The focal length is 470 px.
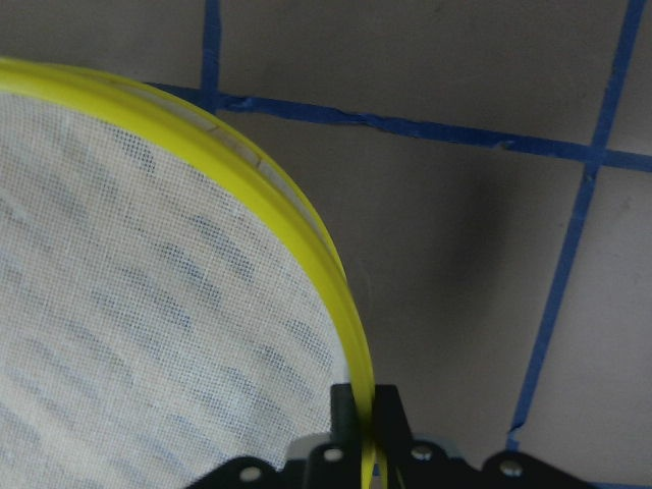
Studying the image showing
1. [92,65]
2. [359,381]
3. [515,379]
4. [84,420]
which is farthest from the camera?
[515,379]

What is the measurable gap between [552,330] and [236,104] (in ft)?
0.815

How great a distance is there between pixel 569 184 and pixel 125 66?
0.271 m

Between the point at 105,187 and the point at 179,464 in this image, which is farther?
the point at 179,464

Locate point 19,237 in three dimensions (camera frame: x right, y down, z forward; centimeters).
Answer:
(-9.8, -0.2, 15.1)

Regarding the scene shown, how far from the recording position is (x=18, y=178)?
14.4 centimetres

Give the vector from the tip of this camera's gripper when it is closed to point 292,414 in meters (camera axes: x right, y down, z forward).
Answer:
(-0.025, 0.004, 0.012)

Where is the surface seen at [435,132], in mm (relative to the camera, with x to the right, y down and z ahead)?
(63, -66, 280)

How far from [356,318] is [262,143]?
0.168 m

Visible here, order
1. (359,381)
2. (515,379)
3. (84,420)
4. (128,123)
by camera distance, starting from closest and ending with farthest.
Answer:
(128,123) → (359,381) → (84,420) → (515,379)

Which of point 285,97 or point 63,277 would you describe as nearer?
point 63,277

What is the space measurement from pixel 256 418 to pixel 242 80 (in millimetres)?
184

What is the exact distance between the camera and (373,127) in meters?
0.278

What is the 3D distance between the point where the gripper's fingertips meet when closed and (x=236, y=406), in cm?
4.7

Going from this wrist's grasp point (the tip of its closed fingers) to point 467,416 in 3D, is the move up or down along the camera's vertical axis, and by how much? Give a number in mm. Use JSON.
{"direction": "down", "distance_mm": 62}

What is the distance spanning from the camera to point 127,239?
15.4 cm

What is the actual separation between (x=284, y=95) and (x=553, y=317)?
8.79 inches

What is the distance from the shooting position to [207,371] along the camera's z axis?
0.169 m

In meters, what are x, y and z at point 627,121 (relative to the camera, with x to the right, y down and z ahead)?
(0.179, -0.074, 0.282)

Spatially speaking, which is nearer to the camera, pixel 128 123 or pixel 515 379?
pixel 128 123

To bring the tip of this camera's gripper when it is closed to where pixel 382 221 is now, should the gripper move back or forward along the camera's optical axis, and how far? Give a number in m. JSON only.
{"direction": "forward", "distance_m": 0.132}

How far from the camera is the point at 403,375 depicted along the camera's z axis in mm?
320

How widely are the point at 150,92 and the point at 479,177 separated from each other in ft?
0.681

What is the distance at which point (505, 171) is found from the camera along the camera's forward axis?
0.287 meters

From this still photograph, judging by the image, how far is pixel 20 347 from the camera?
0.161m

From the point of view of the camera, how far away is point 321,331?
0.159 m

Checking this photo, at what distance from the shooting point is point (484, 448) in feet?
1.106
